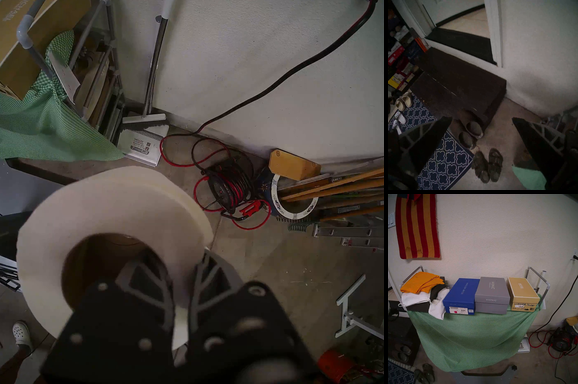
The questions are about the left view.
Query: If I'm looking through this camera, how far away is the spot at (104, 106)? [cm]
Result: 73.5 cm.
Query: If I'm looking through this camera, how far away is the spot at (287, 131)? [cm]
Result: 94.4 cm.
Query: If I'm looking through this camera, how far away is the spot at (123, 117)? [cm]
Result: 110.3 cm.
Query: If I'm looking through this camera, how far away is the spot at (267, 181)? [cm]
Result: 117.7 cm.
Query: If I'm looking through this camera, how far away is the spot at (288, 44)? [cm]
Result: 46.0 cm.
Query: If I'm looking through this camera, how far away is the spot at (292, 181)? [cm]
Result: 120.9 cm.
